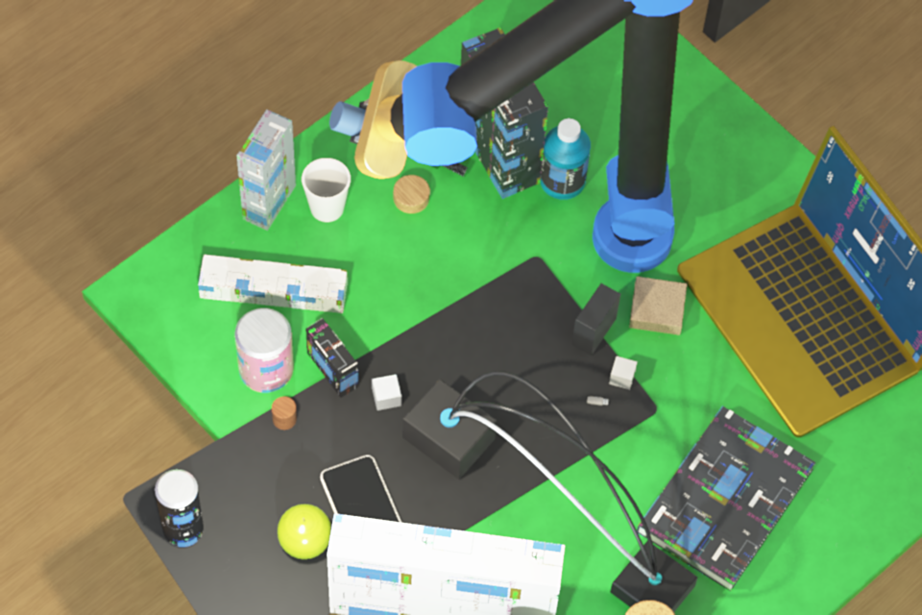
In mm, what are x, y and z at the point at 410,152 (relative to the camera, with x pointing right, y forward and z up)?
(-60, 2973, 185)

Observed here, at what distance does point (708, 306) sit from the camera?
11.267 ft

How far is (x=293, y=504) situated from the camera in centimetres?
328.6

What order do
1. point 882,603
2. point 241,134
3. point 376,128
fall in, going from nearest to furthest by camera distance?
point 376,128
point 882,603
point 241,134

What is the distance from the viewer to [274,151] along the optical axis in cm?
335.3

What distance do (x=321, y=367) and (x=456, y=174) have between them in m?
0.367

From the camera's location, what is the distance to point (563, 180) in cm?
347.6

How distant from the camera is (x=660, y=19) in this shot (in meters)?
2.965

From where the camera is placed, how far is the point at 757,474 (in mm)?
3305

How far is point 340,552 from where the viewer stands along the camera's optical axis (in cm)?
305.0

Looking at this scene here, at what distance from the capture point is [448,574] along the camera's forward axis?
3.050m

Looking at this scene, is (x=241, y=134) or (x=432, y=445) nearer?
(x=432, y=445)

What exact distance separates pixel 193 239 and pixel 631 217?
0.614 metres

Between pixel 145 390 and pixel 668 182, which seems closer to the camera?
pixel 668 182

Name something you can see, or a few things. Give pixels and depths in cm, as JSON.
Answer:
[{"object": "cylinder", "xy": [411, 194], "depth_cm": 349.3}, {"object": "box", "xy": [658, 306], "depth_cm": 341.7}]

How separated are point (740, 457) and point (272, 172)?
737 millimetres

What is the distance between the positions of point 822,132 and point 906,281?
1013 mm

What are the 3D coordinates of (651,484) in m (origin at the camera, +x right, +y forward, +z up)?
(0.253, 3.318, -0.235)
